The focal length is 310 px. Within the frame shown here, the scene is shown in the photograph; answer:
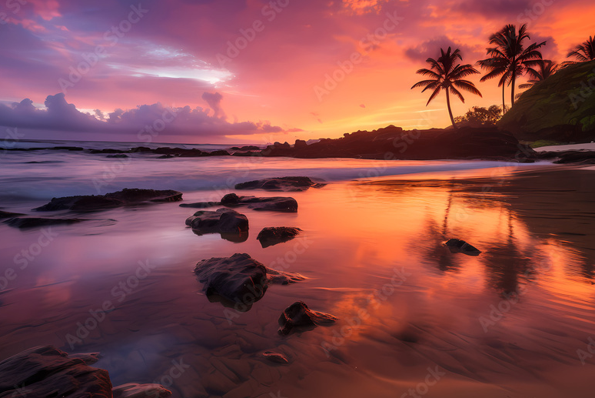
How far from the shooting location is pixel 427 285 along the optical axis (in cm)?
267

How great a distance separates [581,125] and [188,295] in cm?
3843

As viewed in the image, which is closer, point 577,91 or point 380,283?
point 380,283

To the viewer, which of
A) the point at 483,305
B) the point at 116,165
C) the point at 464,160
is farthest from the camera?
the point at 464,160

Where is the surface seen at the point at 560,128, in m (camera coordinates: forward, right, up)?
(30.80, 27.32, 7.30)

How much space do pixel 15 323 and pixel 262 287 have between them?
5.71 feet

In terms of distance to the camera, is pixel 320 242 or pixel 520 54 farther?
pixel 520 54

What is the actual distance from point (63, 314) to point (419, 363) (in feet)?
8.17

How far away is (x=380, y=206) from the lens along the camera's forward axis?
6.53 metres

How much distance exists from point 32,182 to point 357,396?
40.9ft

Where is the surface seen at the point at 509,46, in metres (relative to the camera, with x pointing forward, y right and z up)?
(33.24, 24.08, 17.31)

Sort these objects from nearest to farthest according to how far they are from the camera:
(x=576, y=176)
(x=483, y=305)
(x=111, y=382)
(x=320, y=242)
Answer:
(x=111, y=382), (x=483, y=305), (x=320, y=242), (x=576, y=176)

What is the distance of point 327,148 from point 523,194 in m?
26.5

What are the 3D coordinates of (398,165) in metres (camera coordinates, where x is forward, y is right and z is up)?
(19.53, 6.52, 2.17)

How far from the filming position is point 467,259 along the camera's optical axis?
329 cm

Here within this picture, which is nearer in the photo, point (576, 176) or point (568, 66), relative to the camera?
point (576, 176)

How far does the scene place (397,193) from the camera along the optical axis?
8.51 m

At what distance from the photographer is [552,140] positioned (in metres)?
31.5

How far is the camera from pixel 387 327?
2.07 m

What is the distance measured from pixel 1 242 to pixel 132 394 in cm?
442

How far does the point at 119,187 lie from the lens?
34.1 ft

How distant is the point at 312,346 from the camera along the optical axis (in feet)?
6.23

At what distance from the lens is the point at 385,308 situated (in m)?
2.32
